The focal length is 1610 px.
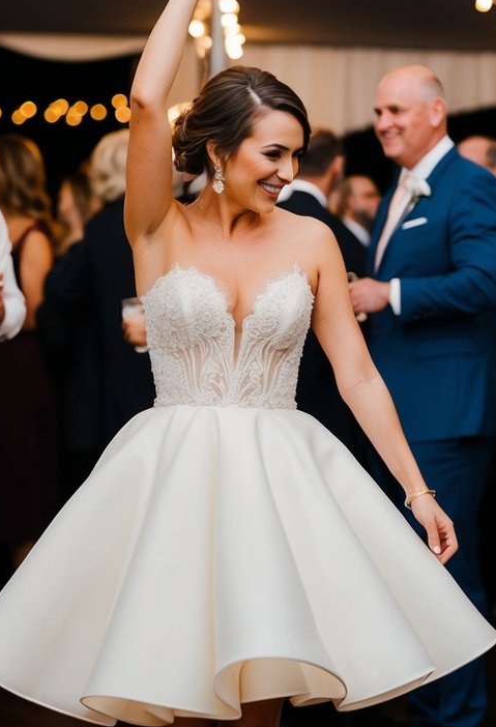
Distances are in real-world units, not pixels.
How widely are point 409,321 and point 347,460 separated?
1439 millimetres

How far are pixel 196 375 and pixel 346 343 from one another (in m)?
0.30

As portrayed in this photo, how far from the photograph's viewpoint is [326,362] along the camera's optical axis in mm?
4312

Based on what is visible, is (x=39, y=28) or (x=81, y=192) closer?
(x=81, y=192)

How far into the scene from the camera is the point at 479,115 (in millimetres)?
9603

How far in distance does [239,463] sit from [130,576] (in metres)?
0.27

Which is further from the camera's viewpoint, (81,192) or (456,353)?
(81,192)

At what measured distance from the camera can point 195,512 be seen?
258 cm

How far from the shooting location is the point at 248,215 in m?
2.87

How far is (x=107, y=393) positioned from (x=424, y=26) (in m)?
4.14

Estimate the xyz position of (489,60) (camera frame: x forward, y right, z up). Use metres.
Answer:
(8.90, 1.33, 1.67)

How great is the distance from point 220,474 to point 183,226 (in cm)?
47

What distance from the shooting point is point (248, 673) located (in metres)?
2.52

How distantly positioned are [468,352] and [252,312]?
154 centimetres

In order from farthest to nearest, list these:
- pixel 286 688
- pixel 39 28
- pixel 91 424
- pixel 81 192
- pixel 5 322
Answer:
pixel 39 28 → pixel 81 192 → pixel 91 424 → pixel 5 322 → pixel 286 688

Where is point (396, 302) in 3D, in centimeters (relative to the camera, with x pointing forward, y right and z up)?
(409, 38, 15)

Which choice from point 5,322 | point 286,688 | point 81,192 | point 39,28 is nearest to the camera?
point 286,688

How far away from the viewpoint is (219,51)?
16.7 ft

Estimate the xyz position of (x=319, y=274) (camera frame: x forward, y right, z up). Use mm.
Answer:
(2877, 128, 158)

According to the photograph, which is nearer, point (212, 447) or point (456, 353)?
point (212, 447)

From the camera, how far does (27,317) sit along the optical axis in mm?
5319

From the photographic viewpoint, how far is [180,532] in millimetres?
2560

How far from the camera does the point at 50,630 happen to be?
2.63 m
